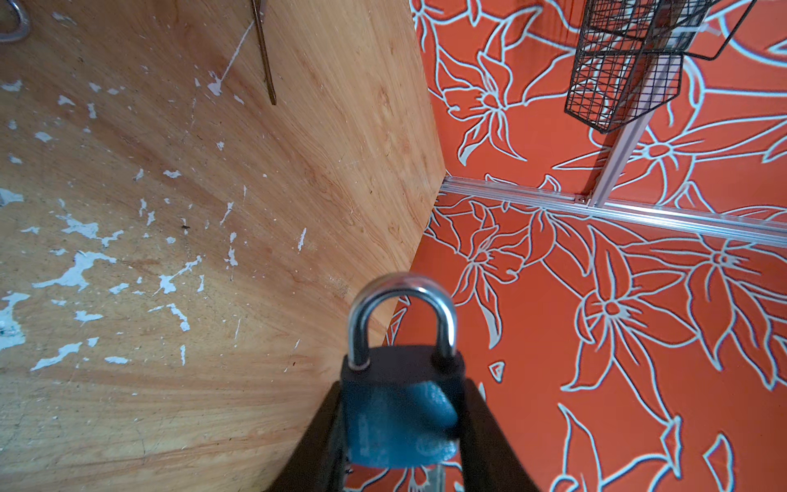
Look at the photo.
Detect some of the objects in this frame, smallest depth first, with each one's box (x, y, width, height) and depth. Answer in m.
1. metal ring: [348, 272, 109, 99], 0.075 m
2. black wire basket: [565, 0, 191, 134], 0.402 m

